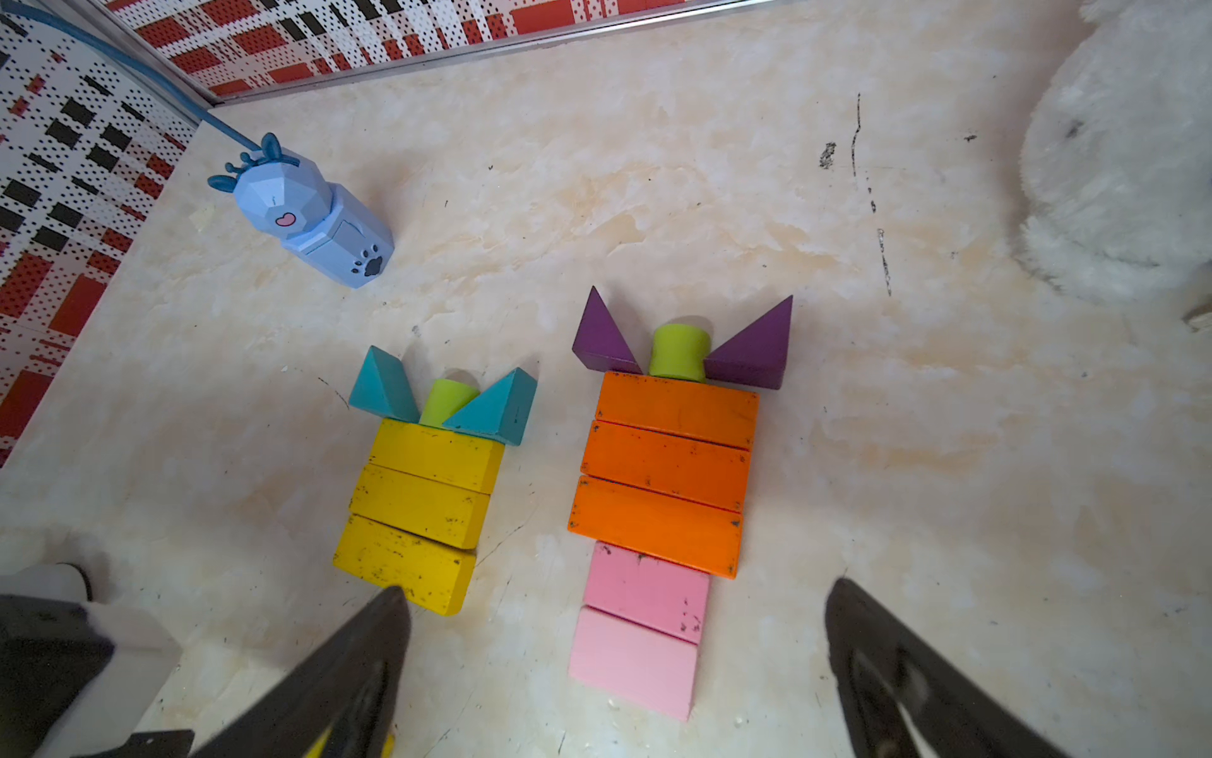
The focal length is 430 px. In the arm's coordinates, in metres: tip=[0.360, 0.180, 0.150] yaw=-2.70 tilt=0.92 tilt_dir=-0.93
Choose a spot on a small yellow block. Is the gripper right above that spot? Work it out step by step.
Small yellow block: at (385, 556)
Spot straight below the gripper: (676, 600)
Gap right in the image ≈ -0.173 m
Gap up in the image ≈ 0.018 m
Image right, in the arm's axes = (cos(yaw), sin(yaw)) = (cos(-2.70), sin(-2.70)) = (-0.904, -0.427)
Image up, in the arm's axes = (-sin(yaw), cos(yaw)) = (0.427, -0.904)
Move = gap right × image right + gap up × image up = -0.173 × (-0.904, -0.427) + 0.018 × (0.427, -0.904) = (0.164, 0.058) m
Goal = tip + move = (0.360, 0.180) + (0.164, 0.058) = (0.524, 0.238) m
Length of the move = √(0.164² + 0.058²) = 0.174 m
Lined up (within 0.02 m)? 0.174 ≥ 0.02, so no
